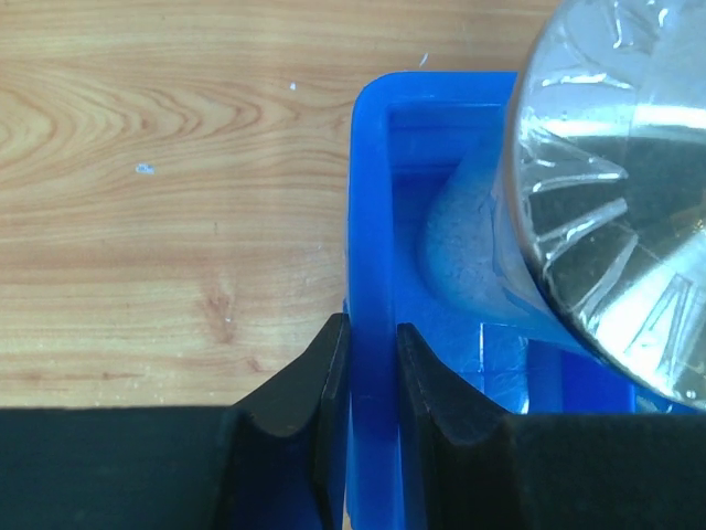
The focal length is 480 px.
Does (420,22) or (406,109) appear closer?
(406,109)

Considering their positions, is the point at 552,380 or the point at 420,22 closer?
the point at 552,380

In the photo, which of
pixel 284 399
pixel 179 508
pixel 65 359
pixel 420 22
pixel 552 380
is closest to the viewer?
pixel 179 508

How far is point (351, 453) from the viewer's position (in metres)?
0.125

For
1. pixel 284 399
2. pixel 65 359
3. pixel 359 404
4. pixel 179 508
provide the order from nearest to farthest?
1. pixel 179 508
2. pixel 284 399
3. pixel 359 404
4. pixel 65 359

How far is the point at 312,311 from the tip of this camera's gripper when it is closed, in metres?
0.098

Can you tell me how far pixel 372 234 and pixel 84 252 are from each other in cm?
18.1

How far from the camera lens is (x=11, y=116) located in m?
0.239

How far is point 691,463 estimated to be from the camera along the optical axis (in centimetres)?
3.1

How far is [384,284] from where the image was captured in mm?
127

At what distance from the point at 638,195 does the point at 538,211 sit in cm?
1.9

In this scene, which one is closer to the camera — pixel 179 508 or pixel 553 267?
pixel 179 508

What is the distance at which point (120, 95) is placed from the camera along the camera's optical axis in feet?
0.774

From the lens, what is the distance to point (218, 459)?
1.35 inches

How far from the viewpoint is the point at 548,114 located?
92 mm

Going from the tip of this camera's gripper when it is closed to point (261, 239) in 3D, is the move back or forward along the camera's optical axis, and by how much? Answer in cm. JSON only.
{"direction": "forward", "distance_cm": 9.2}

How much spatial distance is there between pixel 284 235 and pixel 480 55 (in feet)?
0.427

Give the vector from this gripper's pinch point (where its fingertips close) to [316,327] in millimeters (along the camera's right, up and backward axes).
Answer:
(-25, -12, -95)

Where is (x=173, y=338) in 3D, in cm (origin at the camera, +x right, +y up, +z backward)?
(-9.1, -3.8, -24.7)

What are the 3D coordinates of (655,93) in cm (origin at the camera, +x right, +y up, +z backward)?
(5.8, 3.3, -8.8)

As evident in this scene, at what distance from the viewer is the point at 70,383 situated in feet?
0.823

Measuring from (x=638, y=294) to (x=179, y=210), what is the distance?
21.0 cm

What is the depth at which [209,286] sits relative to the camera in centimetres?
24.4

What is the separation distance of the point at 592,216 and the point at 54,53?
25.6cm

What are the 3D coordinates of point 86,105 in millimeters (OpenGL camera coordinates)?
(-129, 77, -237)

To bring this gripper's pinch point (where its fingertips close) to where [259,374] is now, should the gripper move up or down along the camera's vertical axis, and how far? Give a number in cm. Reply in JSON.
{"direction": "down", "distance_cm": 3.7}

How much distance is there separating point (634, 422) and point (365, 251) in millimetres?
98
